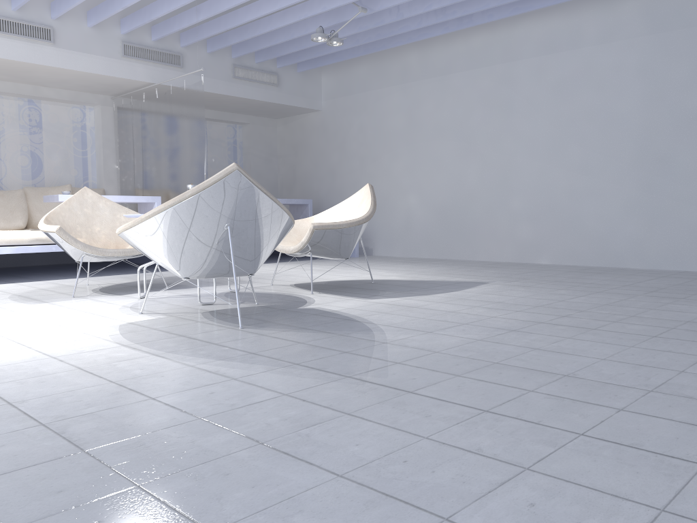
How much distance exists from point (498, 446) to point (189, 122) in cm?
550

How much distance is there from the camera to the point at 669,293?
3824mm

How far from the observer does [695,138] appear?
5241mm

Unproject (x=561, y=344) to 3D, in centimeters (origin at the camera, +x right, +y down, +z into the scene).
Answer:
(83, 32, 235)

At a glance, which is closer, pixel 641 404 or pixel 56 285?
pixel 641 404

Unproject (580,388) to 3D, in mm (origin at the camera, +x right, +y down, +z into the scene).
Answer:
(677, 370, 1759)

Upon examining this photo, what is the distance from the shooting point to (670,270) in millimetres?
5447

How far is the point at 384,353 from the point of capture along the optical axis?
7.35ft

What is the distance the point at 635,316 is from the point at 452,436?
2.00 m

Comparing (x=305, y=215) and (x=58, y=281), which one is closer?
(x=58, y=281)

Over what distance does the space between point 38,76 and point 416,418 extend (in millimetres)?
6313

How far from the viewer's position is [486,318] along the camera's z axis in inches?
117

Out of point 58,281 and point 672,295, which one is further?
point 58,281

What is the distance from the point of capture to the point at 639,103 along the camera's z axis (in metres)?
5.55

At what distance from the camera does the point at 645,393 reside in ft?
5.57

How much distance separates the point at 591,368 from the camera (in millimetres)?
1983

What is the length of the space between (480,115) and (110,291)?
438cm

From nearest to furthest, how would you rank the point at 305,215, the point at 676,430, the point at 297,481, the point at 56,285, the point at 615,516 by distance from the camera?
the point at 615,516 → the point at 297,481 → the point at 676,430 → the point at 56,285 → the point at 305,215

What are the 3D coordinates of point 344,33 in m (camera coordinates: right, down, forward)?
(-0.04, -2.45, 6.50)

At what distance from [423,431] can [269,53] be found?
22.2 ft

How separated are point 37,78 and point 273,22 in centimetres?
257

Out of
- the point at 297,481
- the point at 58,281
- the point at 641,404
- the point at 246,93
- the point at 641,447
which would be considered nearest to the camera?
the point at 297,481

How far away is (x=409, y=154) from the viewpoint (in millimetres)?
7438
